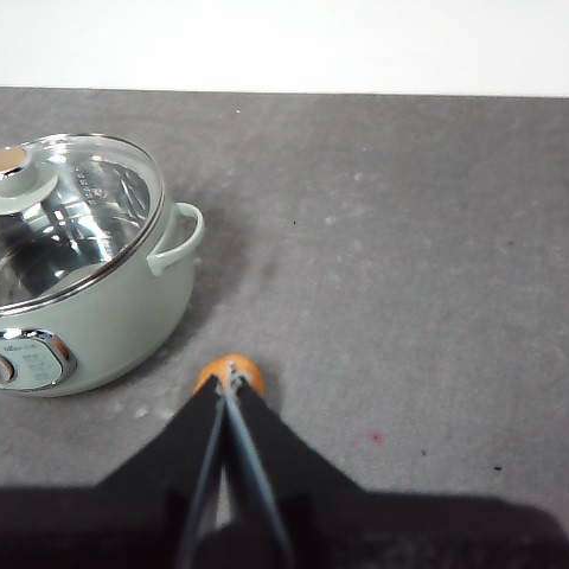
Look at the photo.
Would shoving the pot handle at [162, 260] leftward bring it closer to the middle of the picture?
=> No
If we cropped this photo down to only its left half, would the pot handle still be in it?
=> Yes
Which way does the lid travel if it's shoved outward, away from the photo's middle, right or left?
=> Left
